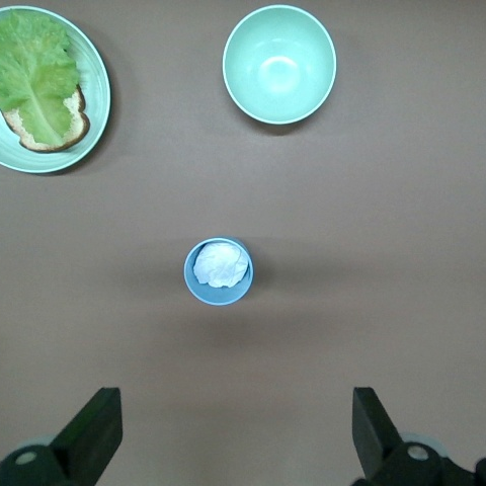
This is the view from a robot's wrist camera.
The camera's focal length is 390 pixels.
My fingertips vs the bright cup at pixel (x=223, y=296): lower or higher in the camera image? In the camera image, the fingertips appear lower than the bright cup at pixel (x=223, y=296).
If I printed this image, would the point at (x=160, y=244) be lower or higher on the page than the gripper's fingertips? The point at (x=160, y=244) is higher in the image.
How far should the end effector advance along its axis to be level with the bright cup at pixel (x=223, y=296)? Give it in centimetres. Roughly 33.9 cm.
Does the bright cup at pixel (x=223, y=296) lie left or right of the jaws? That's left.
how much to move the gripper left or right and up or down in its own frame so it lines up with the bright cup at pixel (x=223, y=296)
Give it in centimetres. It's 4.2 cm to the left and 3.0 cm down.
